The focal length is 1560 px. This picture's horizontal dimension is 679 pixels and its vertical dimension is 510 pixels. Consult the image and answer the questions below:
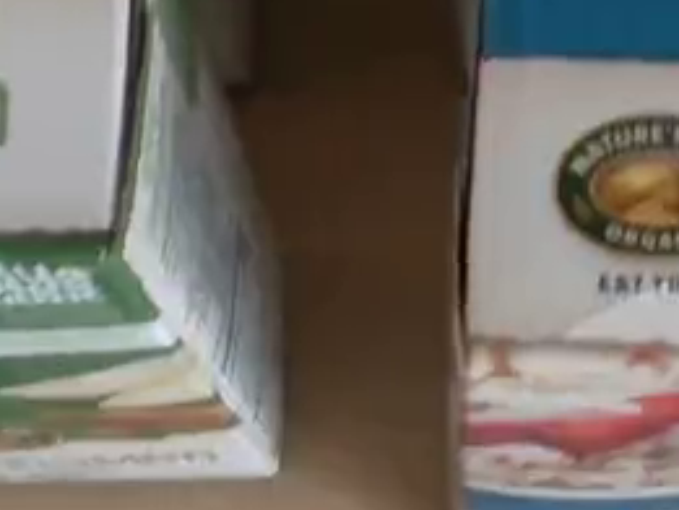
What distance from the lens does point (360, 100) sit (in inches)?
17.46

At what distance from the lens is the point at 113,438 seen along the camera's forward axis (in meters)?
0.346

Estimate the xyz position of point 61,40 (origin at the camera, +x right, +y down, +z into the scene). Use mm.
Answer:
(-40, -31, 235)

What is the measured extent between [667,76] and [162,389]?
0.400ft

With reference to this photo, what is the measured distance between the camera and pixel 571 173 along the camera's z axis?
221 mm

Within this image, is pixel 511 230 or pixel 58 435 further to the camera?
pixel 58 435

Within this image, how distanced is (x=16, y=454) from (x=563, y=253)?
0.184 metres

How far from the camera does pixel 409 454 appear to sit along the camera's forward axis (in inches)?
16.40

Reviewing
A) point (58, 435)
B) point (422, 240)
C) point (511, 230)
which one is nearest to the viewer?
point (511, 230)

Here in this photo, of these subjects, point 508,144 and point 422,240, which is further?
point 422,240

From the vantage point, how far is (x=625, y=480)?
0.288 meters

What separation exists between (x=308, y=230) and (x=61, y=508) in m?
0.100

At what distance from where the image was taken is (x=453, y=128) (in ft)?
1.439

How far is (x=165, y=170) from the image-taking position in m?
0.252

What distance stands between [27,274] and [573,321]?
0.079 meters

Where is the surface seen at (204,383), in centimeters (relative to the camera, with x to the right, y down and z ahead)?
(-2.6, 2.5, 30.4)

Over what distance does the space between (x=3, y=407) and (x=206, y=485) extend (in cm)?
11.7

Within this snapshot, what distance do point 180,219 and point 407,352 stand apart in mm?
167

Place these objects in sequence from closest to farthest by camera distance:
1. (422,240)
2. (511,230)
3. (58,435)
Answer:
1. (511,230)
2. (58,435)
3. (422,240)

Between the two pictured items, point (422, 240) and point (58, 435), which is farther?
point (422, 240)

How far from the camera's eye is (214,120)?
301 mm

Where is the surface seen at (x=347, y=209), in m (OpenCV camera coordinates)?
(0.002, -0.013, 0.436)

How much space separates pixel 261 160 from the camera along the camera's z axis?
1.449ft
